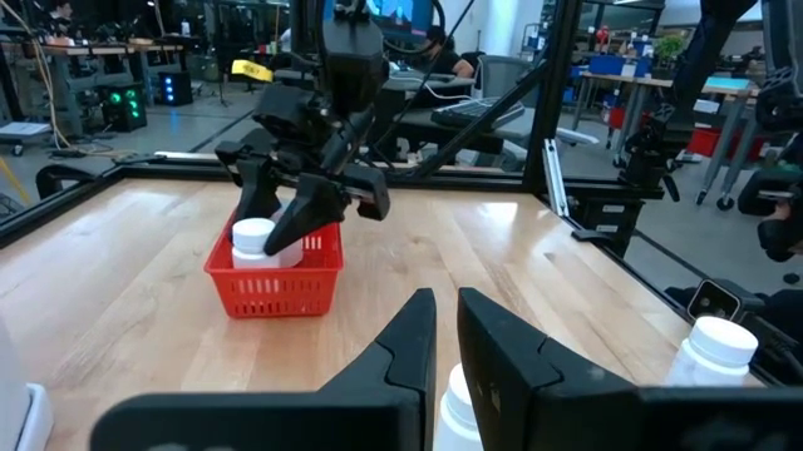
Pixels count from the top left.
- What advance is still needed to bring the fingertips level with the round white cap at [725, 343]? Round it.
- Estimated 13 centimeters.
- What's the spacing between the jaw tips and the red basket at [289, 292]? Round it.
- 27 centimeters in a straight line.
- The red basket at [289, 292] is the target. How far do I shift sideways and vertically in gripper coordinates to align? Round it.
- The in-plane displacement from the gripper axis to the red basket at [289, 292] amounts to 11 centimeters left and 12 centimeters down.
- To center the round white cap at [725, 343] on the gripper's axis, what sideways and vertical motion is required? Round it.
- Move the gripper 21 centimeters right and 11 centimeters down.
